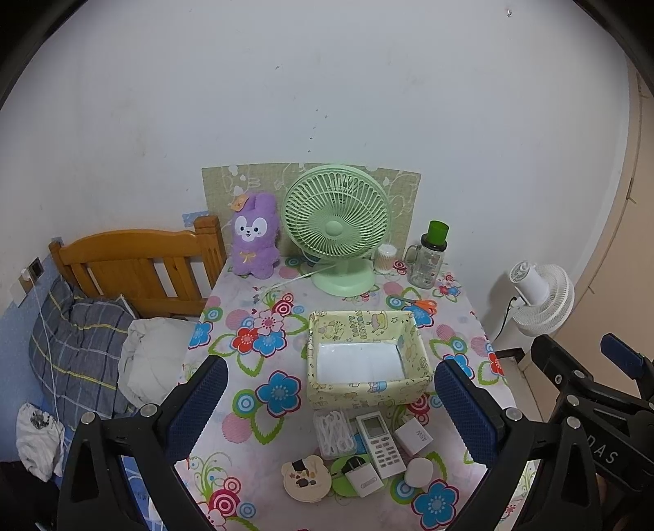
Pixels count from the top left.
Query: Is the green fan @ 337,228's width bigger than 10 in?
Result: no
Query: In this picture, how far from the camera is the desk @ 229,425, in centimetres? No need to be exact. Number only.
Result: 37
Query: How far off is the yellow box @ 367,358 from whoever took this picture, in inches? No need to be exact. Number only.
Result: 19
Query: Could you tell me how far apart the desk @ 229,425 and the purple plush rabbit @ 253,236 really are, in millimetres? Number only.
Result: 445
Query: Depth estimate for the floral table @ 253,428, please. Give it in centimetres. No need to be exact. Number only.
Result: 37
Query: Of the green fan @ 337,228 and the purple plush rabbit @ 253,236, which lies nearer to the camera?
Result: green fan
